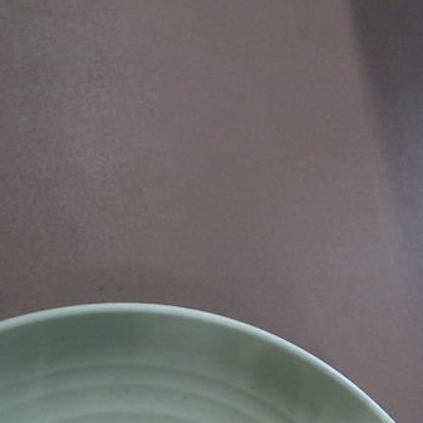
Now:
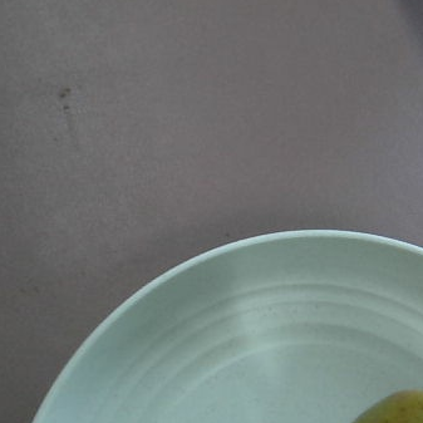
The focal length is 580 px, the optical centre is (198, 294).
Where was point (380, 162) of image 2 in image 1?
[303, 241]
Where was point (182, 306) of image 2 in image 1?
[8, 370]
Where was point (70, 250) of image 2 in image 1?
out of view
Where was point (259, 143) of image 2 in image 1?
[166, 189]
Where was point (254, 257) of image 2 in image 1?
[113, 327]
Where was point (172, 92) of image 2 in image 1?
[78, 106]
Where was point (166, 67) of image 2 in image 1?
[78, 76]
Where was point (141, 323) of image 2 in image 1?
out of view
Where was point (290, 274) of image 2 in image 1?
[158, 354]
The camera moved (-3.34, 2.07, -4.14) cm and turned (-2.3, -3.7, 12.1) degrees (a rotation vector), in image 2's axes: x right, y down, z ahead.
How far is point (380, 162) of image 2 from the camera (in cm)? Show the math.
Match in image 1: (303, 241)
Lens distortion: small
With the camera's turn undone = (303, 241) rotated by (2.3, 3.7, -12.1) degrees = (326, 191)
Disparity in x = 326 − 380 = -54 px
Pixels from centre = 326 − 198 = 128 px
Depth = (focal length × move right − pixels from centre × move ahead) ÷ disparity = (580 × (-3.34) − 128 × (-4.14)) ÷ (-54) = (-1937.2 − (-529.92)) ÷ (-54) = -1407.28 ÷ (-54) = 26.1 cm
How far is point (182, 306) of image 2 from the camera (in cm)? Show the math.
Match in image 1: (8, 370)
Lens distortion: small
With the camera's turn undone = (8, 370) rotated by (2.3, 3.7, -12.1) degrees = (66, 379)
Disparity in x = 66 − 182 = -116 px
Pixels from centre = 66 − 198 = -132 px
Depth = (focal length × move right − pixels from centre × move ahead) ÷ disparity = (580 × (-3.34) − (-132) × (-4.14)) ÷ (-116) = (-1937.2 − 546.48) ÷ (-116) = -2483.68 ÷ (-116) = 21.4 cm
